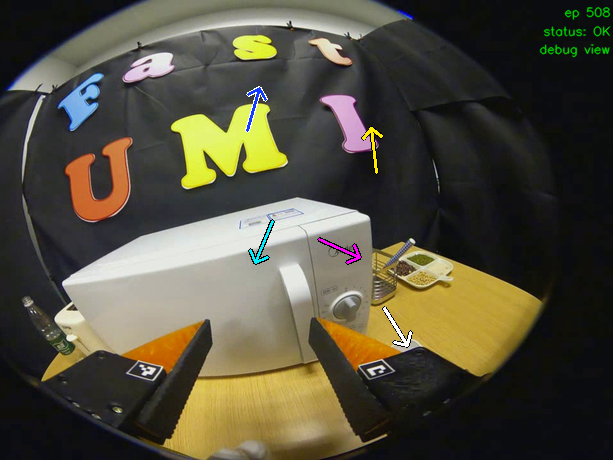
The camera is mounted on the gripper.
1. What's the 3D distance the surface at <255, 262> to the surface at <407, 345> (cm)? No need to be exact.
~26 cm
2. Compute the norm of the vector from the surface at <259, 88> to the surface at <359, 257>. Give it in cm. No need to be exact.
~74 cm
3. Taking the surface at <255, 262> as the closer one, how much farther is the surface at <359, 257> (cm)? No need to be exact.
~3 cm
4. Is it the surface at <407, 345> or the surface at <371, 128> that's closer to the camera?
the surface at <407, 345>
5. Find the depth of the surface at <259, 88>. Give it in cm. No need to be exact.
~56 cm
